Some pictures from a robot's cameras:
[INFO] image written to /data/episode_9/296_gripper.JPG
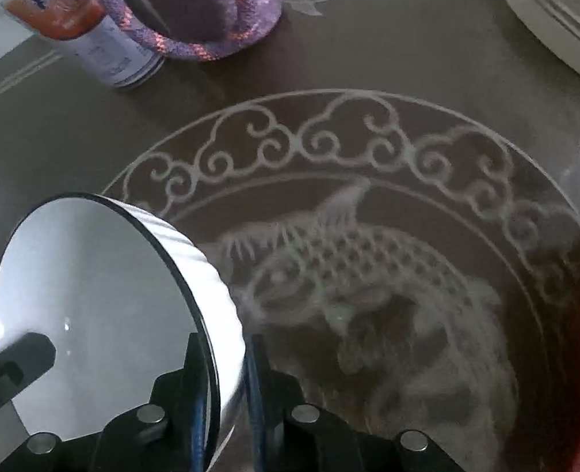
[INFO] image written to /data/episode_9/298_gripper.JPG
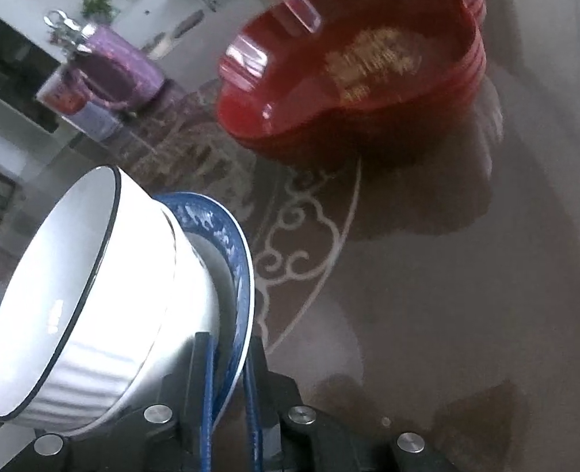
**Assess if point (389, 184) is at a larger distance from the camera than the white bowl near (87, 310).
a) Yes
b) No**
a

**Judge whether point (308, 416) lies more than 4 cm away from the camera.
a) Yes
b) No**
a

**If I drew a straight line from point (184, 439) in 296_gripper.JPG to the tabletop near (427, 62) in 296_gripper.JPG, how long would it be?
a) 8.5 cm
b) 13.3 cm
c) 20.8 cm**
c

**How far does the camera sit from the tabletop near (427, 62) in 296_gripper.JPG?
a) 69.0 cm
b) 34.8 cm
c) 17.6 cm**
c

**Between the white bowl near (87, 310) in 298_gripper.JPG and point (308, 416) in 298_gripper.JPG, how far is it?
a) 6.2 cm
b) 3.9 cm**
a

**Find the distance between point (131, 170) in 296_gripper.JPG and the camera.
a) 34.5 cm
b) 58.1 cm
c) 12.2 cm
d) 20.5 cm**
d

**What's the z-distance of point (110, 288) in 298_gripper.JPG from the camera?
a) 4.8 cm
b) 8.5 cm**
b

